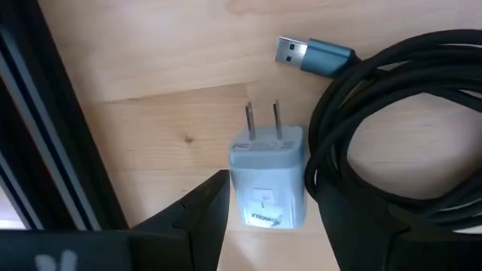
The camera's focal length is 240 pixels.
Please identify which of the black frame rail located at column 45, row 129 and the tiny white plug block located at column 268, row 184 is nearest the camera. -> tiny white plug block
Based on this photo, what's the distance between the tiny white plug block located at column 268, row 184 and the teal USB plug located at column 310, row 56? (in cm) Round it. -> 6
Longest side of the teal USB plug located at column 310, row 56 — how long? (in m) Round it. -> 0.03
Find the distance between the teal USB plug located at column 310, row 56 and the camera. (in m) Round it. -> 0.10
